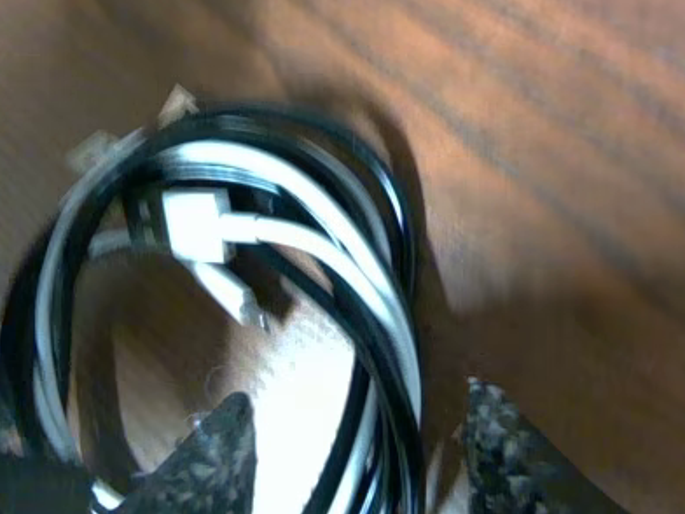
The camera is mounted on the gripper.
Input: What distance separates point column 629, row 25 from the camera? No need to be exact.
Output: 11 cm.
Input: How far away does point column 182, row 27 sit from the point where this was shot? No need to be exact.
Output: 15 cm.
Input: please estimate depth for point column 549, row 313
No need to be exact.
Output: 11 cm.
